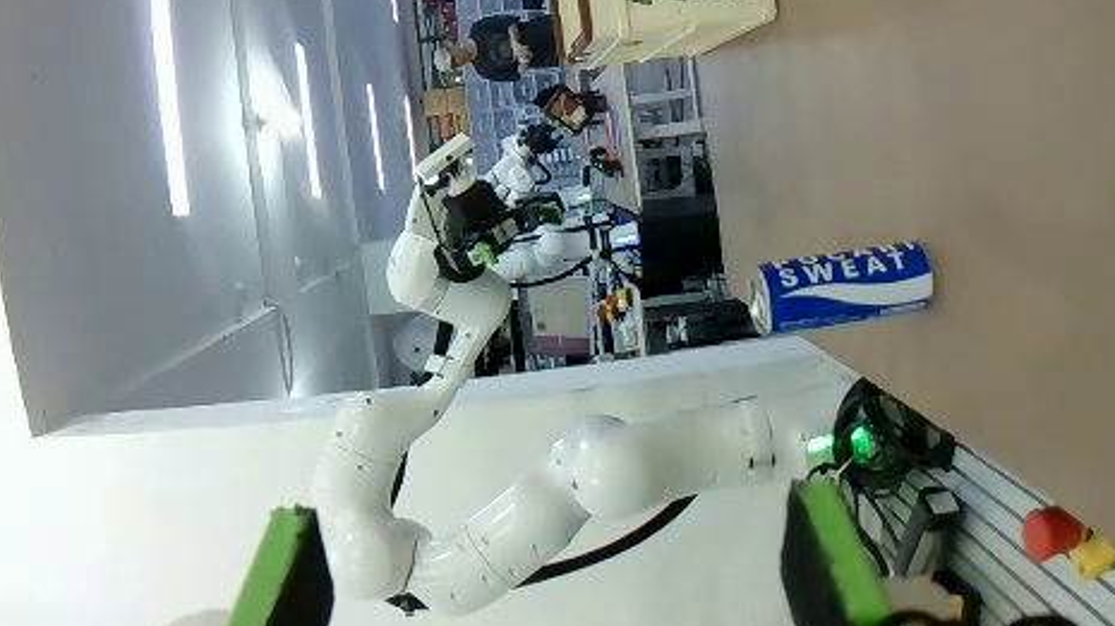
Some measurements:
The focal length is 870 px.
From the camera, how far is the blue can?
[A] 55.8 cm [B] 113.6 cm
[A]
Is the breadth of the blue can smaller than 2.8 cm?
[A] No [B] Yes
[A]
